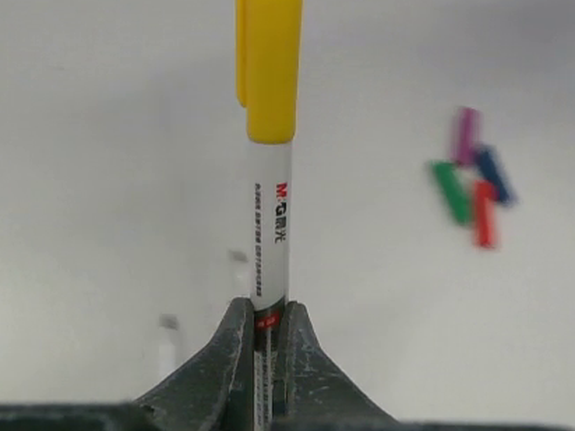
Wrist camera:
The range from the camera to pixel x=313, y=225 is 302 mm.
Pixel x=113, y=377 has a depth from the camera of 243 mm.
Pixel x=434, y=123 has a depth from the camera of 355 mm.
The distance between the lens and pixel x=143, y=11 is 318 mm.
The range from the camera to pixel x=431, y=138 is 350 mm.
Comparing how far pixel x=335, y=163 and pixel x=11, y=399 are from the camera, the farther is pixel x=335, y=163.
